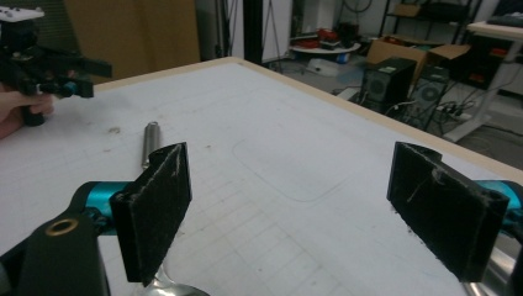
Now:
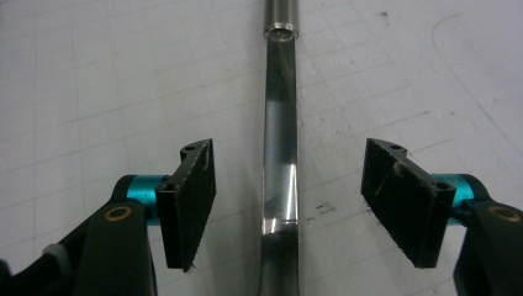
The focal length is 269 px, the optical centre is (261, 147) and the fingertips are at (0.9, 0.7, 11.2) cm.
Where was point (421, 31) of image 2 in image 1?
[227, 149]
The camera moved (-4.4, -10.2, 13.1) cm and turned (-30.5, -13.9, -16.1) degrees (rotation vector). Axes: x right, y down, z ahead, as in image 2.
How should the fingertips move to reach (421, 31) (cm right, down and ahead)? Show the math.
In image 1: (227, 149)
Lens distortion: small
Without the rotation = (227, 149) rotated by (30.5, 13.9, 16.1) degrees = (317, -9)
Parallax in x = 317 - 421 = -104 px
Pixels from centre = 317 - 261 = 56 px
Depth = (focal length × move right - pixels from centre × move ahead) / parallax = (269 × (-4.4) - 56 × 13.1) / (-104) = (-1183.6 - 733.6) / (-104) = -1917.2 / (-104) = 18.4 cm
Right of the camera = (x - centre x) × depth / focal length = (421 - 261) × 18.4 / 269 = 10.9 cm
Down from the camera = (y - centre y) × depth / focal length = (31 - 147) × 18.4 / 269 = -7.9 cm
From the fingertips = (right, down, depth) - fingertips = (10.9, -7.9, 18.4) - (0.9, 0.7, 11.2) = (10.0, -8.6, 7.2) cm
Is that point where the fingertips would close? no
